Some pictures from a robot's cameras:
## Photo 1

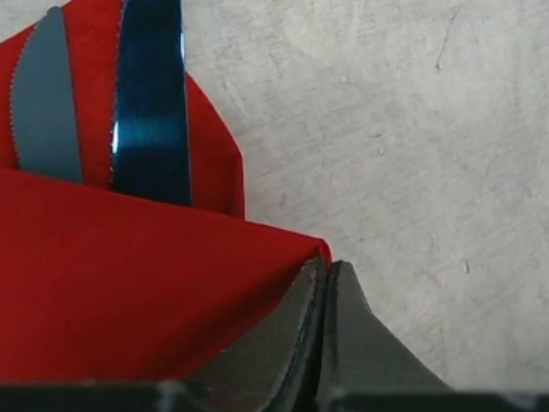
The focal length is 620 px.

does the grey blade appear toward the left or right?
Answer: Left.
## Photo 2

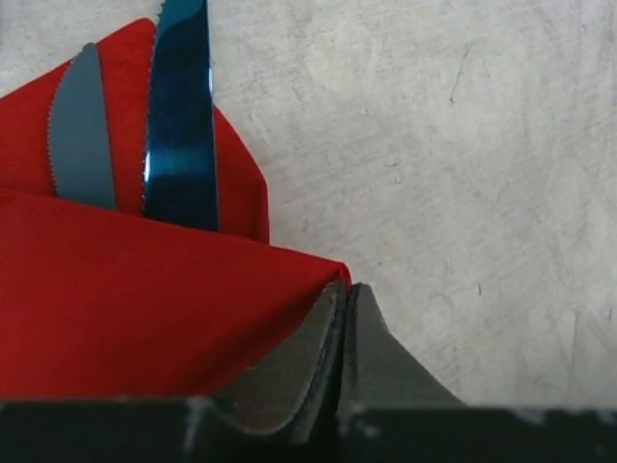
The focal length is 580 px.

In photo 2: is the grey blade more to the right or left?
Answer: Left.
